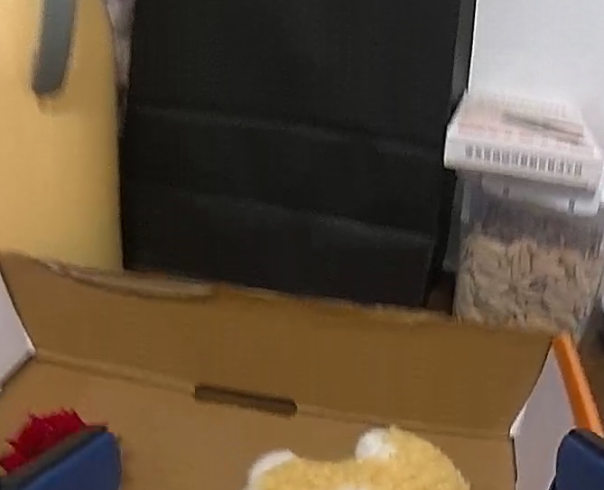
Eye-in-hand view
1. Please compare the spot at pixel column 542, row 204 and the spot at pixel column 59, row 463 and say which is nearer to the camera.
spot at pixel column 59, row 463
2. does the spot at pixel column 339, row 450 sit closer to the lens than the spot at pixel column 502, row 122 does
Yes.
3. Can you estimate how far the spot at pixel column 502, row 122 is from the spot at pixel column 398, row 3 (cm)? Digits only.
10.5
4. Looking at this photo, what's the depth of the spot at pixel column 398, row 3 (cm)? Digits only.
41.9
